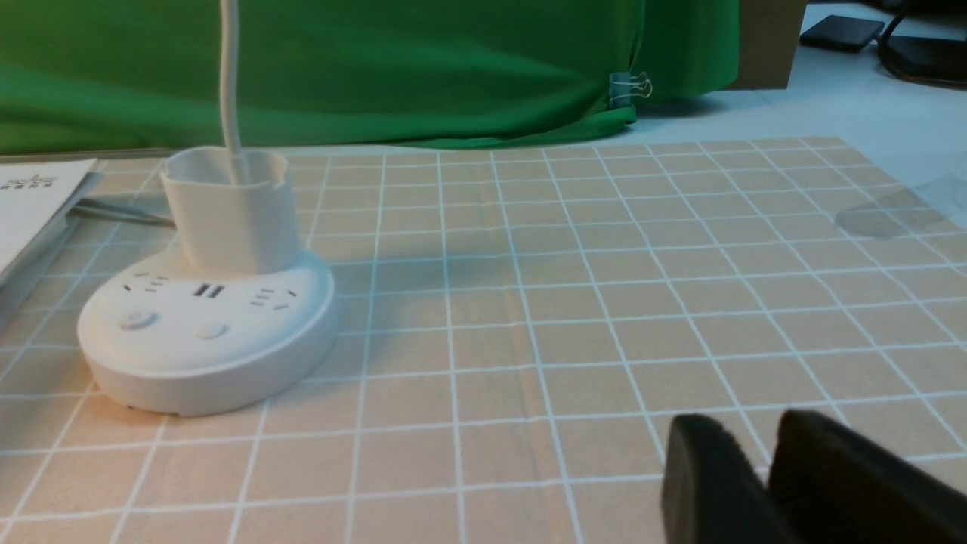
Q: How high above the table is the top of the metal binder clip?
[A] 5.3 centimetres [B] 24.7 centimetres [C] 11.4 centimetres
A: A
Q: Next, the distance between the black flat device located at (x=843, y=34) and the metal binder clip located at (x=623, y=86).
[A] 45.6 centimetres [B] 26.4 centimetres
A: A
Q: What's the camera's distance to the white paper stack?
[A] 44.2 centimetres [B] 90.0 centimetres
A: A
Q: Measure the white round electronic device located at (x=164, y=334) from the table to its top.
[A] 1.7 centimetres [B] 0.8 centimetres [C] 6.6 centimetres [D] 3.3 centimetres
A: D
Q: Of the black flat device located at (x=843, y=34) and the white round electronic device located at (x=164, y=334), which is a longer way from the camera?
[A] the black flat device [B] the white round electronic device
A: A
